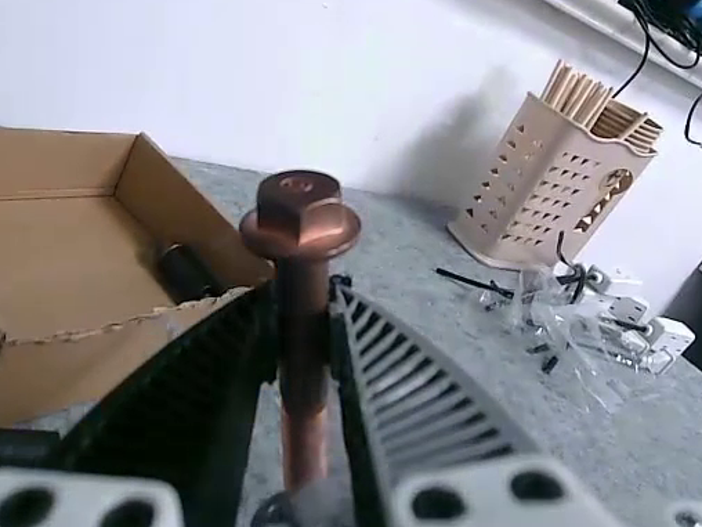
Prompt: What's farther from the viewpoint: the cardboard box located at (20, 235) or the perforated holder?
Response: That would be the perforated holder.

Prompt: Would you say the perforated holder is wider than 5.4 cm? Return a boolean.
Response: True

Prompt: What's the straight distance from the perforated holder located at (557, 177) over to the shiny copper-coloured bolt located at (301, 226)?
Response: roughly 51.4 cm

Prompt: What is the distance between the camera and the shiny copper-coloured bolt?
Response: Roughly 10.4 cm.

